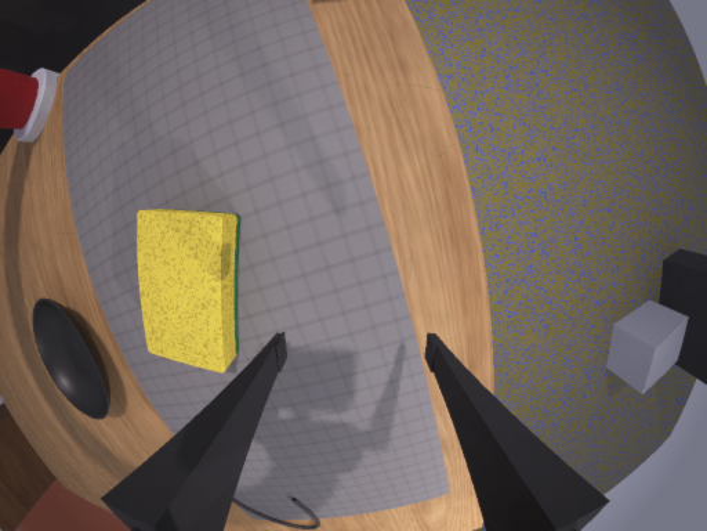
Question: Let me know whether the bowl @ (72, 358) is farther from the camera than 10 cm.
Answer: Yes

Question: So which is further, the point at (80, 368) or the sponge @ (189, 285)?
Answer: point at (80, 368)

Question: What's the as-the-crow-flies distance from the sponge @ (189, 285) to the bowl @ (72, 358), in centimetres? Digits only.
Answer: 25.6

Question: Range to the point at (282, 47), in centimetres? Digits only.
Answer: 14.6

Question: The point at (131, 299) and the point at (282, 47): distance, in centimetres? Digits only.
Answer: 22.8

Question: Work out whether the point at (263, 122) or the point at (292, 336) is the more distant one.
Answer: point at (292, 336)

